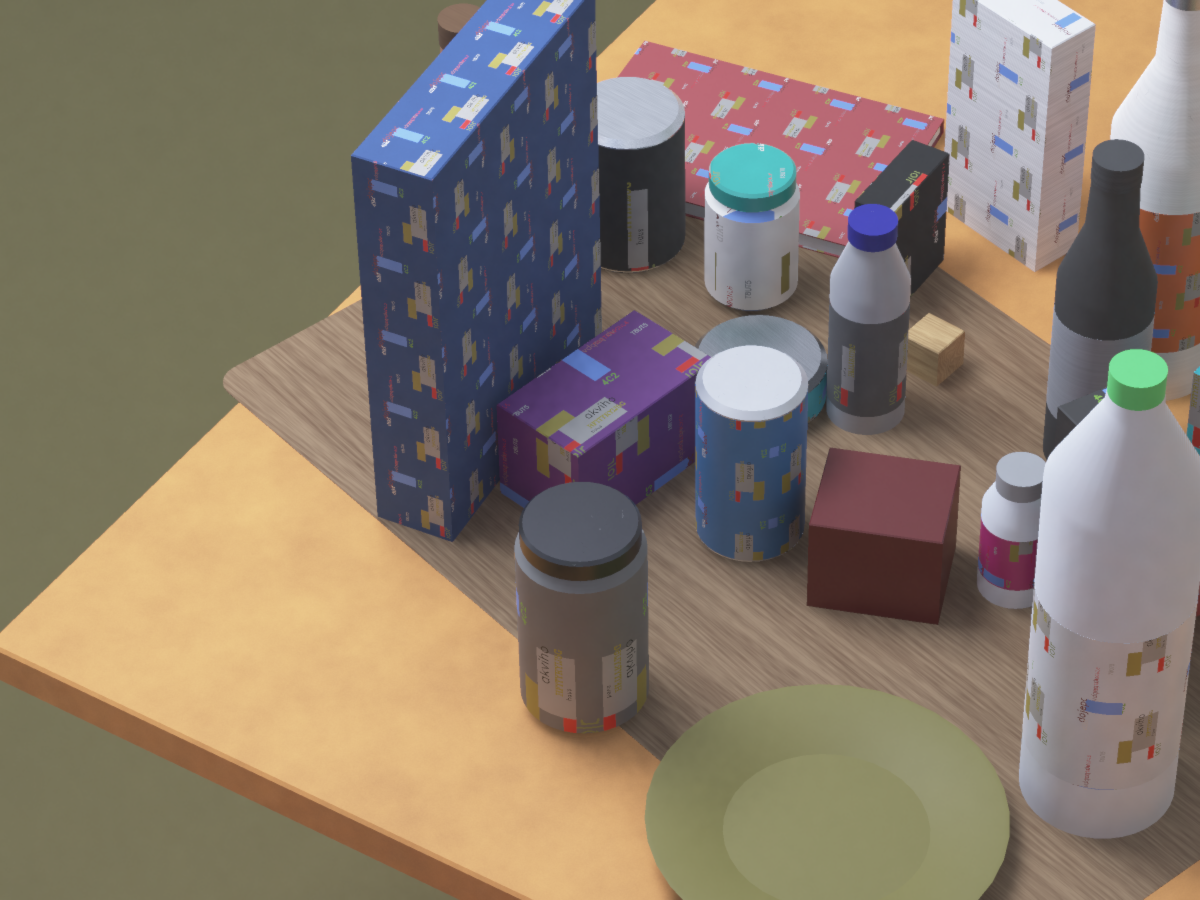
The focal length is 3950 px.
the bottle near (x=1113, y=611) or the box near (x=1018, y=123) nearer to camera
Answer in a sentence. The bottle near (x=1113, y=611) and the box near (x=1018, y=123) differ in depth, and the closer of them is the bottle.
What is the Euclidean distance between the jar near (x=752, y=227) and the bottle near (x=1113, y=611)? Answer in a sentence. Between the jar near (x=752, y=227) and the bottle near (x=1113, y=611), the distance is 49 centimetres.
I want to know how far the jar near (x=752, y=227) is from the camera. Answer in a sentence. The jar near (x=752, y=227) sits 249 centimetres from the camera.
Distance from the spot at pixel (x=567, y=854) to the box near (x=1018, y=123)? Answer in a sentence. As the crow flies, the box near (x=1018, y=123) to the spot at pixel (x=567, y=854) is 60 centimetres.
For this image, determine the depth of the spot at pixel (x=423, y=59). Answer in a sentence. Seen from the camera, the spot at pixel (x=423, y=59) lies at a depth of 378 centimetres.
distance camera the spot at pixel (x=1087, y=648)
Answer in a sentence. The z-distance from the camera to the spot at pixel (x=1087, y=648) is 211 centimetres.
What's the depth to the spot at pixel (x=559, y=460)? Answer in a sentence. The distance from the camera to the spot at pixel (x=559, y=460) comes out to 235 centimetres.
